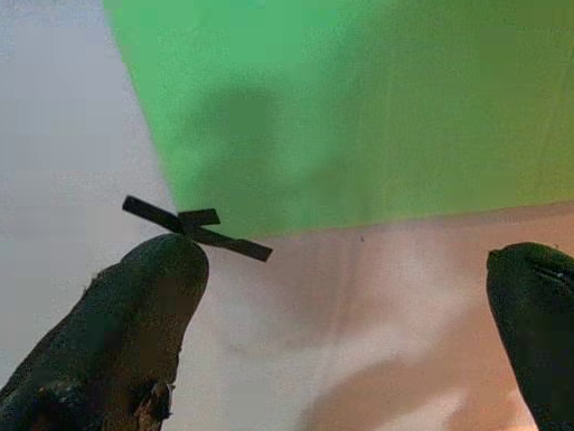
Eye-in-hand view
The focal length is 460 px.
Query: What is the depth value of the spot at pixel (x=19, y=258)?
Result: Approximately 15 in
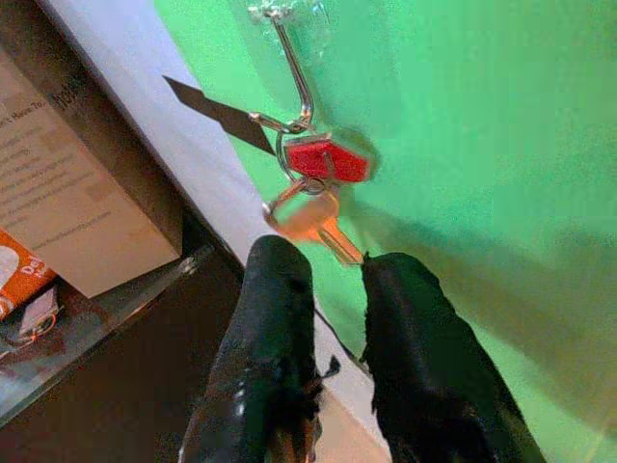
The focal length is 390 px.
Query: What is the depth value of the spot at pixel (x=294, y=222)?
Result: Approximately 4 in
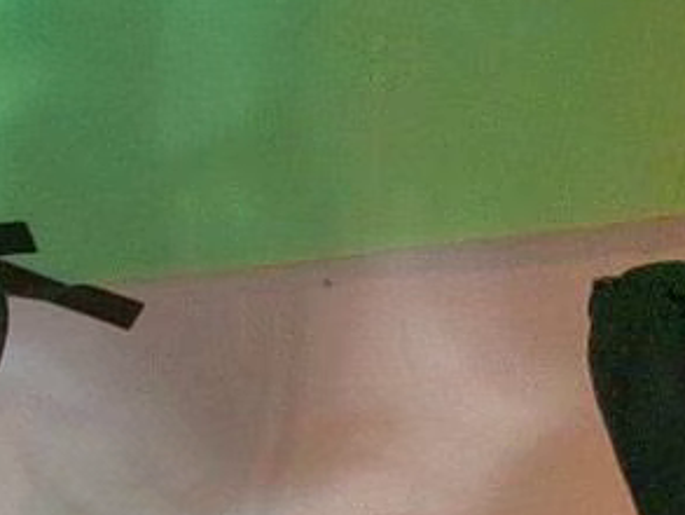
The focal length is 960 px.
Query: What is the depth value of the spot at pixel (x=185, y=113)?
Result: Approximately 13 in
